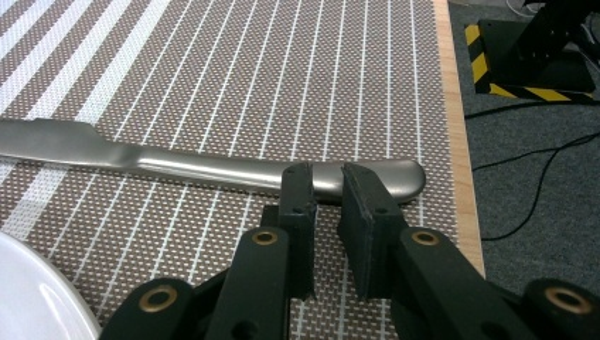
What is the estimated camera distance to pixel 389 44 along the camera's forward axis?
0.158 metres

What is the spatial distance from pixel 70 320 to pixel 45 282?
0.045 feet

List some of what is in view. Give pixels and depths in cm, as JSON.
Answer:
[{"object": "striped placemat", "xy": [283, 78], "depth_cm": 14.7}, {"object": "steel table knife", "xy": [212, 165], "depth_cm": 12.2}]

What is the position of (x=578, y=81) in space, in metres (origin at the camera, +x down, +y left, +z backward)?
(-0.267, -0.846, -0.927)

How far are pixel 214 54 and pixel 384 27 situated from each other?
0.091 metres

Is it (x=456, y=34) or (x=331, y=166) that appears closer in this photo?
(x=331, y=166)

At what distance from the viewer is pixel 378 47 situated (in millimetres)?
157

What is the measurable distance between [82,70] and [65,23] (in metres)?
0.042

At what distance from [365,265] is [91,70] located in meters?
0.160

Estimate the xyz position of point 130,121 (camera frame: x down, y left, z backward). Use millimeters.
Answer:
(-21, 74, -136)

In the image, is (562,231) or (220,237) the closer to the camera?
(220,237)

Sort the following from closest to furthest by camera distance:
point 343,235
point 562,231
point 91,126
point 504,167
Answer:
point 343,235, point 91,126, point 562,231, point 504,167

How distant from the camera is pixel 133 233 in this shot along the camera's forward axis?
0.110 meters

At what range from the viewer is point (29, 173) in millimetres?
123

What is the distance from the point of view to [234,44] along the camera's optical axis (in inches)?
6.27

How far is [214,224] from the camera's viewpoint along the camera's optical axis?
11.2 cm

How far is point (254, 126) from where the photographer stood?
13.3 centimetres

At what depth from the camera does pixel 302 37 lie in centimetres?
16.1
